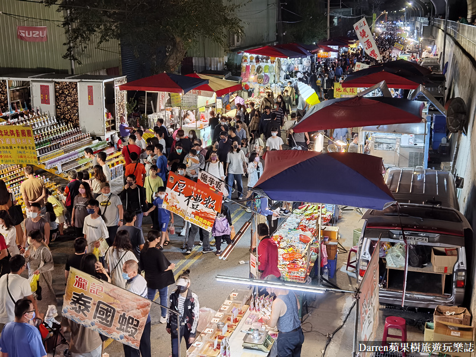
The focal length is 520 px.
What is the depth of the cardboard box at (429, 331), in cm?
801.6
